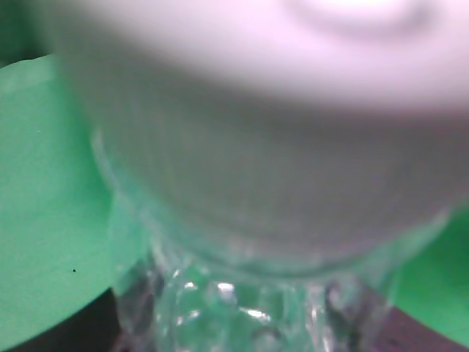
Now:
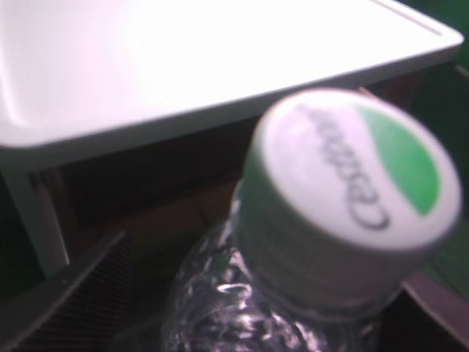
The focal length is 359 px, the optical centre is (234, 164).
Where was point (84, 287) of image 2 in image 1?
on the gripper
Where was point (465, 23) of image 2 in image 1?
out of view
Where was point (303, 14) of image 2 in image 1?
out of view
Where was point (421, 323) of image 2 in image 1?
on the gripper
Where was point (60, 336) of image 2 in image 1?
on the gripper
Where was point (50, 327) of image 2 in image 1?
on the gripper
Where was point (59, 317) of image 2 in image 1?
on the gripper
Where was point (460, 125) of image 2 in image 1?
out of view
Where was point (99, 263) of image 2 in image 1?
on the gripper
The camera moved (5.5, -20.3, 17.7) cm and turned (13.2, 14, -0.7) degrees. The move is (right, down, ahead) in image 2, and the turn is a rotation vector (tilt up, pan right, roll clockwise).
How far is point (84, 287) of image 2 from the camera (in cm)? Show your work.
Match in image 1: it moves with the camera, so can't triangulate
Depth by eye ≈ 7.9 cm
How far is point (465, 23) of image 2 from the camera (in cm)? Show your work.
Match in image 1: out of view, so can't triangulate
Depth by eye ≈ 51.6 cm
